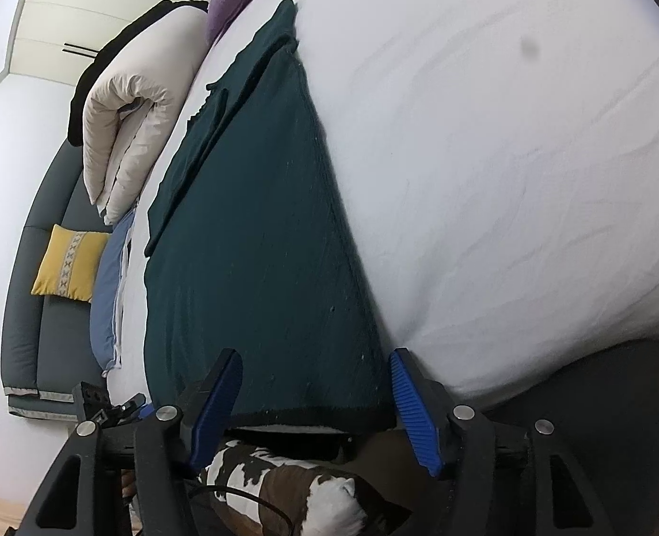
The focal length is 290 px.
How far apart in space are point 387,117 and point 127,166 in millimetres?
1123

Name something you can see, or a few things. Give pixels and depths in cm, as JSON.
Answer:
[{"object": "yellow cushion", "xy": [68, 269], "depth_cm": 106.6}, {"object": "folded cream duvet", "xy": [131, 116], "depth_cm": 75.7}]

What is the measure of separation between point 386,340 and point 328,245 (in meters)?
0.052

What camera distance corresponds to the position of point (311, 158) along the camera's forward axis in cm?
16.2

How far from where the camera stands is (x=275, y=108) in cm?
20.9

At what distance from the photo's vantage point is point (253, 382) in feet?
0.515

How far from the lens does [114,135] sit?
0.801 metres

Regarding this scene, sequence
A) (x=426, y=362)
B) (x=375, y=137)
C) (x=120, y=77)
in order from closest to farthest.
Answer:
1. (x=426, y=362)
2. (x=375, y=137)
3. (x=120, y=77)

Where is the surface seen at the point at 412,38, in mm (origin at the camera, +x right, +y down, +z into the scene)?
(47, -126, 121)

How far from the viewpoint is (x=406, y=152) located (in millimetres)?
120

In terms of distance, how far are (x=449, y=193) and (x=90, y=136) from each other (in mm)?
1157

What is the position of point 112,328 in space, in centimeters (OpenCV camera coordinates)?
(-82.9, 22.5, 89.3)

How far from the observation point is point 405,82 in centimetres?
12.4

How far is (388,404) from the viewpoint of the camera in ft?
0.343

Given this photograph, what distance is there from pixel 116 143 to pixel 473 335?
48.64 inches

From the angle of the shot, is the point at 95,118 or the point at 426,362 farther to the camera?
the point at 95,118

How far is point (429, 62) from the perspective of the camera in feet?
0.373

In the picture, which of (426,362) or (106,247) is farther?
(106,247)
